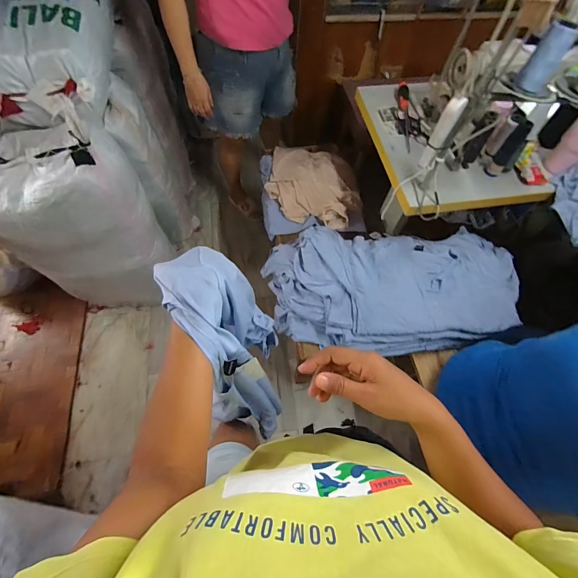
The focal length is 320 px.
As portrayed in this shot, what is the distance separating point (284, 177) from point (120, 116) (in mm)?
587

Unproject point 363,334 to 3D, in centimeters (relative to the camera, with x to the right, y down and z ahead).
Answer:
(21.0, 12.9, 90.8)

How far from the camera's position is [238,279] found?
0.52 metres

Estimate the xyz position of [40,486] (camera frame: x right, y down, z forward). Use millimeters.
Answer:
(-927, 737, 1199)

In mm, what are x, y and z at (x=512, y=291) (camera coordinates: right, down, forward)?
(656, 6, 945)

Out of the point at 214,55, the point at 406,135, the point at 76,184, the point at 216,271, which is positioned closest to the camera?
the point at 216,271

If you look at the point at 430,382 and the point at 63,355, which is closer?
the point at 430,382

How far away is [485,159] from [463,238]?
234mm

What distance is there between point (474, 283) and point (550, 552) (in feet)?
2.60

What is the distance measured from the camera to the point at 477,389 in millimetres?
731

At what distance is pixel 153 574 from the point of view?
186 mm

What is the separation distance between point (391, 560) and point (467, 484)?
0.17 meters

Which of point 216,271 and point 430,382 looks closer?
point 216,271

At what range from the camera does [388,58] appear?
1.56 meters

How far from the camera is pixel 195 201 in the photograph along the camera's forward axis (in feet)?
6.10

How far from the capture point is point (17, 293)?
1.53 meters

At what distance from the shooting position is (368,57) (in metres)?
1.57

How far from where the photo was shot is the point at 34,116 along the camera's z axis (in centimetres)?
97.7

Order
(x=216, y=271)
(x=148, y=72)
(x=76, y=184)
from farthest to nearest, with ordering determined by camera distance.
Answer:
(x=148, y=72) > (x=76, y=184) > (x=216, y=271)

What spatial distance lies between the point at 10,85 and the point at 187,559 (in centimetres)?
123.8

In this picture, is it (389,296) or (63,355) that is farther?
(63,355)

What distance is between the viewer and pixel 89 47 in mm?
950

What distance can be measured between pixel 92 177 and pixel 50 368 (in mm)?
1002
